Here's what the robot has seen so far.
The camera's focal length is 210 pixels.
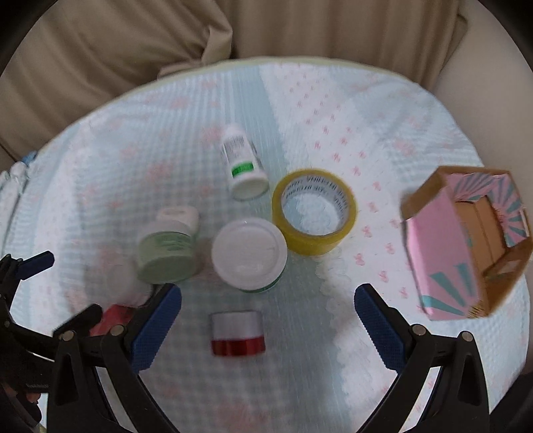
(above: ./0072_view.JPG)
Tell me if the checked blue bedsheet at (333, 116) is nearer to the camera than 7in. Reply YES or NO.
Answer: NO
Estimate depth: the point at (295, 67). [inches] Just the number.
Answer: 15.0
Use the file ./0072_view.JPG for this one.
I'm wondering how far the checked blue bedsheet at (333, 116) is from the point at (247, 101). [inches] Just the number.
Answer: 6.2
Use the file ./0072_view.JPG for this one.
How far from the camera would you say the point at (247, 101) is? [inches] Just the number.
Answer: 12.8
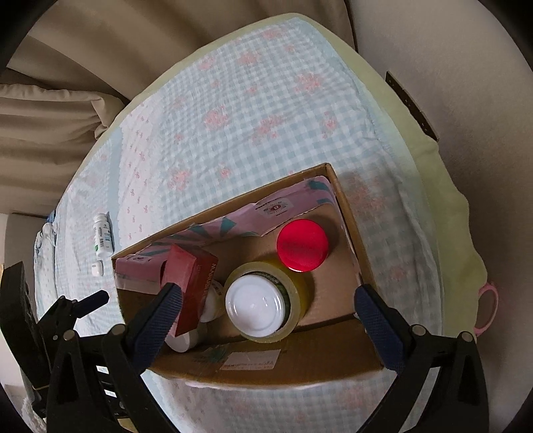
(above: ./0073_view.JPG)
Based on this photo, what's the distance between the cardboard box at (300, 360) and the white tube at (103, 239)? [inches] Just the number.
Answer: 18.5
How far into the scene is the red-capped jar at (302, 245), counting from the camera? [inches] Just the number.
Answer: 7.5
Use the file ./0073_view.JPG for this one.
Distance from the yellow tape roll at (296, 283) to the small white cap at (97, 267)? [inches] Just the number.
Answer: 20.5
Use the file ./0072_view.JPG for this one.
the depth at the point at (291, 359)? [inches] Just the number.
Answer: 6.8
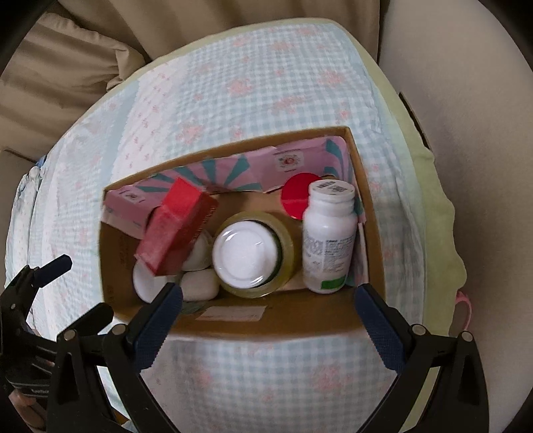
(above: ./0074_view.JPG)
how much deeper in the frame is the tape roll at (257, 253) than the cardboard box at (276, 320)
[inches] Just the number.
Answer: 1.3
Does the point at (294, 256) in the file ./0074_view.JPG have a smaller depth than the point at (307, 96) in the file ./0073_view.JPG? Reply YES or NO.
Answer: YES
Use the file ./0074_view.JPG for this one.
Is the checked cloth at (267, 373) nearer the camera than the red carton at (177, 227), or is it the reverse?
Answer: red carton
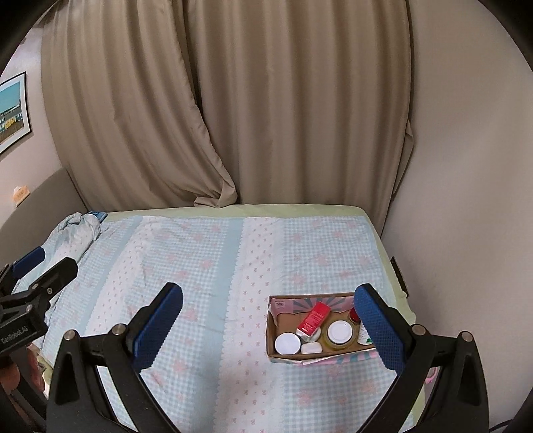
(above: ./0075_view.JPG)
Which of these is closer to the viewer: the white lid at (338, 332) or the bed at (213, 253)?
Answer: white lid
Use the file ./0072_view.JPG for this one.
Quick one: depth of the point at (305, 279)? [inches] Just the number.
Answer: 8.2
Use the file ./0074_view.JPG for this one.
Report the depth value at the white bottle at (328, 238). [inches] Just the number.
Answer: 6.2
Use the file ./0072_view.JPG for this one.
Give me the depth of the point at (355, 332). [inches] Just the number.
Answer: 7.2
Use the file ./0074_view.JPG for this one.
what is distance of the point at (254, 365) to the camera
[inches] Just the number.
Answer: 8.6
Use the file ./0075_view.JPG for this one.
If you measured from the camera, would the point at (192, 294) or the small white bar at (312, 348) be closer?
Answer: small white bar at (312, 348)
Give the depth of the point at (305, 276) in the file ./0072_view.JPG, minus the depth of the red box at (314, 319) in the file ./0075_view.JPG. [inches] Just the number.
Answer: -10.1
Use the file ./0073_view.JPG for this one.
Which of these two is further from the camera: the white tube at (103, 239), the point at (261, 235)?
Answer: white tube at (103, 239)
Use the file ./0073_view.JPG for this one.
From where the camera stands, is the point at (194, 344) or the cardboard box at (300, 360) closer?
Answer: cardboard box at (300, 360)
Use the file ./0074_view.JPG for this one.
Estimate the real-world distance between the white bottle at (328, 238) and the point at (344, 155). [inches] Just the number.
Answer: 3.0
